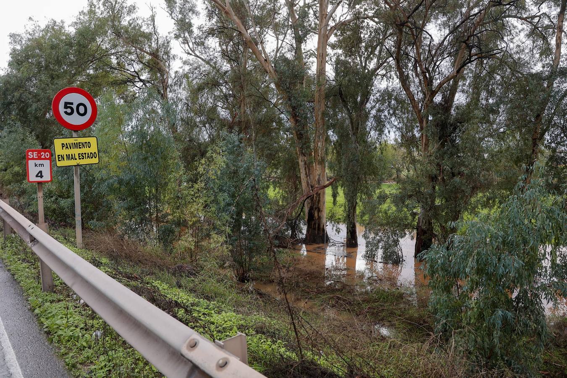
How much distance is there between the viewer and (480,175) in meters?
14.6

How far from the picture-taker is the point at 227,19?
22.2 meters

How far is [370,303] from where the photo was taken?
12055 mm

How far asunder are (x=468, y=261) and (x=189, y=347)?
6217 millimetres

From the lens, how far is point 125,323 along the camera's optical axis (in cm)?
245

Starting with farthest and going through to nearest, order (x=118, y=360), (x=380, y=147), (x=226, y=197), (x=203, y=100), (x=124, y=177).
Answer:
(x=203, y=100), (x=380, y=147), (x=226, y=197), (x=124, y=177), (x=118, y=360)

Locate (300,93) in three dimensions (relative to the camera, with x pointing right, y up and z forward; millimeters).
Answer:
(787, 4535, 18734)

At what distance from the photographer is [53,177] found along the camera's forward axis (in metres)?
11.2

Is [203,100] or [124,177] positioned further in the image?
[203,100]

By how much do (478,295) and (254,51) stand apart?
47.9 feet

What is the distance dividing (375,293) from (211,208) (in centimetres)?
607

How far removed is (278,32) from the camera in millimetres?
22875

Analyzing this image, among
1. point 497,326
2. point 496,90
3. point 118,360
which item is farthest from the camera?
point 496,90

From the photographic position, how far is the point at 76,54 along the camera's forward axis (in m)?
22.7

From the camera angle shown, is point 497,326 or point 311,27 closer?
point 497,326

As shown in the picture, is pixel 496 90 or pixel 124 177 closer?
pixel 124 177

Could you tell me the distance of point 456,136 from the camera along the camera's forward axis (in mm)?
16562

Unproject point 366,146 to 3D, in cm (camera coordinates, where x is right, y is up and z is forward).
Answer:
(412, 213, 1970)

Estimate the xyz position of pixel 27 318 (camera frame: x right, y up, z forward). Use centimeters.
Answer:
(-261, -132, 402)

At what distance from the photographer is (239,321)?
433cm

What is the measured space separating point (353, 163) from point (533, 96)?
7925 mm

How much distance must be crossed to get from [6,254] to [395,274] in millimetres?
13762

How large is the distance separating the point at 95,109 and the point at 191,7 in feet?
62.7
